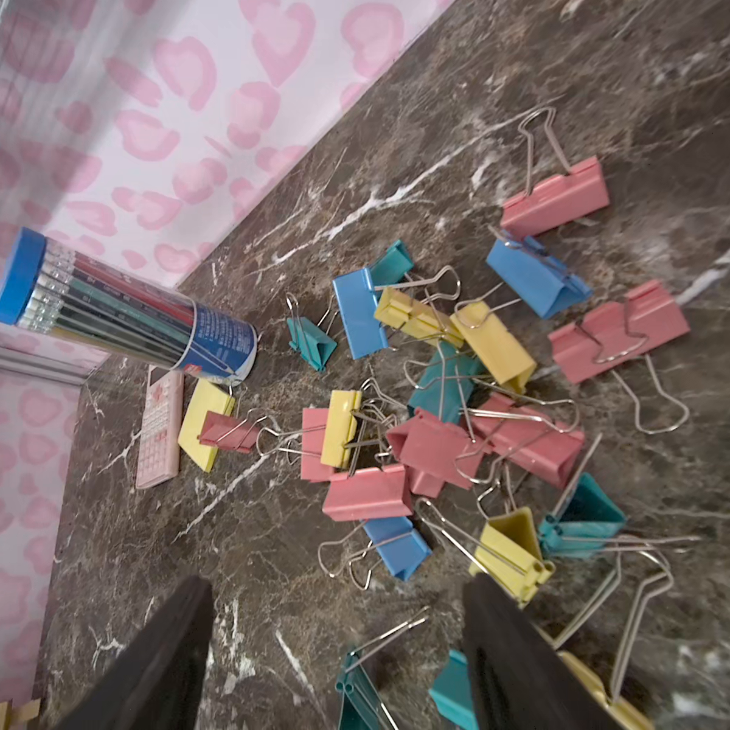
If I put my fingers on the right side of the blue binder clip @ [356, 297], from the camera's view, are they between the blue binder clip @ [356, 297] and the pink binder clip @ [567, 196]?
Options: no | yes
Answer: yes
Would the NumPy slice img[:, img.shape[1] // 2:] include the pink binder clip @ [567, 196]?
Options: no | yes
Answer: yes
If the yellow clip @ [507, 361] were stacked directly on top of the blue binder clip @ [356, 297], which way would the yellow clip @ [507, 361] have to shift sideways in the image: left or right?
Options: right | left
Answer: left
